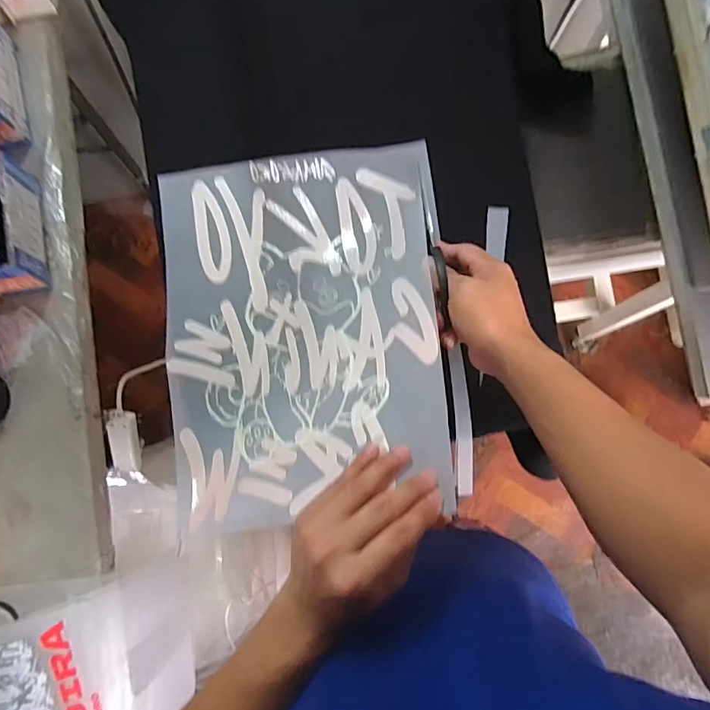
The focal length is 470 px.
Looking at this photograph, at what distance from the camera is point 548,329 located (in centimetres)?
50.4

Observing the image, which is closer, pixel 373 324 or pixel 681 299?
pixel 373 324

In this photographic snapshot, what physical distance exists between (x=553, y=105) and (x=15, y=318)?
76.8 centimetres

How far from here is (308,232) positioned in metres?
0.520

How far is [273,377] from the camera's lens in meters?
0.479

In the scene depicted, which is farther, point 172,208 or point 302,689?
point 172,208

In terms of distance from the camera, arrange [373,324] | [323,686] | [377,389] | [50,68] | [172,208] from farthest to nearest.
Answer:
1. [50,68]
2. [172,208]
3. [373,324]
4. [377,389]
5. [323,686]

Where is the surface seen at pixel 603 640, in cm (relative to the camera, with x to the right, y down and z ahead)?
(66.4, 77.6, 118.4)

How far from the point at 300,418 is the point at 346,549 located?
17.0cm

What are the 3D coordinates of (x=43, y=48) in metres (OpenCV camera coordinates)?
(-0.455, -0.434, 0.726)

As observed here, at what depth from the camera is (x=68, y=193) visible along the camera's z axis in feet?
2.280

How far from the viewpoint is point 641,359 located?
1338mm

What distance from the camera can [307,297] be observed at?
0.504 m

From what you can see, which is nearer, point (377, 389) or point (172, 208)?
point (377, 389)

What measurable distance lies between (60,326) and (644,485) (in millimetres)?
698

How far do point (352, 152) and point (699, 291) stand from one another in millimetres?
397

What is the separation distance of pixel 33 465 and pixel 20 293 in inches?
9.47

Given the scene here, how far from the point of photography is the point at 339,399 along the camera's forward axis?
16.59 inches

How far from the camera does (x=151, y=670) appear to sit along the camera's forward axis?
60.9 centimetres

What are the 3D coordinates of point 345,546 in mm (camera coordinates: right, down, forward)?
(-7, 126, 285)

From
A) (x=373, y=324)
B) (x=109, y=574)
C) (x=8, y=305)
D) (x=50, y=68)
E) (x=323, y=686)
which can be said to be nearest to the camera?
(x=323, y=686)

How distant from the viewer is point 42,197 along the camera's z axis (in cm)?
67.1

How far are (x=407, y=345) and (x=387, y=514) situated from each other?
16.3 cm
